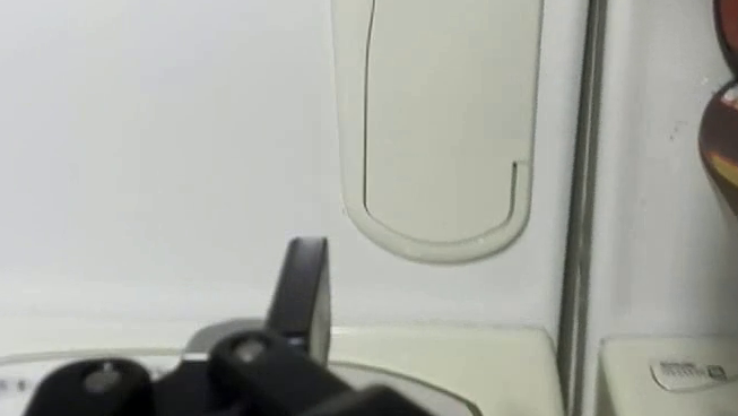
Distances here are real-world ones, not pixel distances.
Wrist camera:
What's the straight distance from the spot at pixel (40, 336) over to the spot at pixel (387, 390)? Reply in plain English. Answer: Straight line: 19.4 in.
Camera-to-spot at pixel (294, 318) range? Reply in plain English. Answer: 5.1 in from the camera.
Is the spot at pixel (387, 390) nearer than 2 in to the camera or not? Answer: No.
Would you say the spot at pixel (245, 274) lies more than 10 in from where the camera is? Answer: Yes.
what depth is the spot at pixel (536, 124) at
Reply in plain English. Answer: Close to 19.7 in.
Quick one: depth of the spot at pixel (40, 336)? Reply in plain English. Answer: Roughly 21.3 in from the viewpoint.
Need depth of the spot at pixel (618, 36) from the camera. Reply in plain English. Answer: About 19.3 in.
